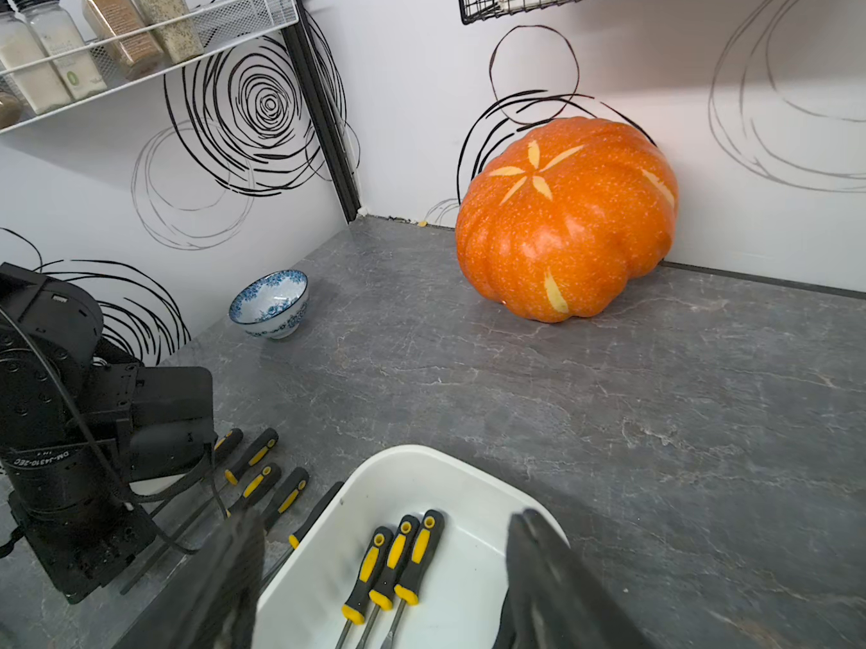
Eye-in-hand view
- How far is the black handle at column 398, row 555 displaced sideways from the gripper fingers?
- 0.9cm to the right
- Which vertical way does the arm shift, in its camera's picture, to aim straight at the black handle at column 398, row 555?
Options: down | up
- down
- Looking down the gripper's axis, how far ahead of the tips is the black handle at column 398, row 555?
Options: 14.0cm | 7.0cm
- 14.0cm
